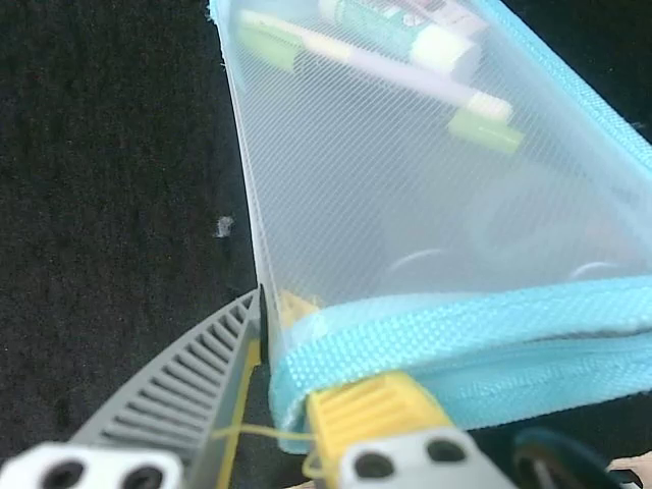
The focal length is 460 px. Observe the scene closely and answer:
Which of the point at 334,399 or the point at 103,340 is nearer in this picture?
the point at 334,399

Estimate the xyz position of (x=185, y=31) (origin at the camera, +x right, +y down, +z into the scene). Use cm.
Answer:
(-8.2, -12.9, 27.2)

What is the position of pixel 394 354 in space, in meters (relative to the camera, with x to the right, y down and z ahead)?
(0.014, 0.022, 0.095)

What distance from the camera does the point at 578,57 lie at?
26.0 centimetres

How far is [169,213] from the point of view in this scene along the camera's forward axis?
10.75 inches

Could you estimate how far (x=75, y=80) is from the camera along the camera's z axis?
0.28 m

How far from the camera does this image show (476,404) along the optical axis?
11.0 centimetres

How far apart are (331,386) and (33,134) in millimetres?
275

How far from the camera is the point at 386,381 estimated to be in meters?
0.09

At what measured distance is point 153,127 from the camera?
273mm

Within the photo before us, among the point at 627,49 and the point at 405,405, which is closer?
the point at 405,405

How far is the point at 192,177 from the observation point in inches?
10.71

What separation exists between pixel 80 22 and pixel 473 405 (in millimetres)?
301

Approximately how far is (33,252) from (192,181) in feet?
0.35

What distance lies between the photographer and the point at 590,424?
10.16 inches

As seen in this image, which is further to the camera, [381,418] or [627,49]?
[627,49]
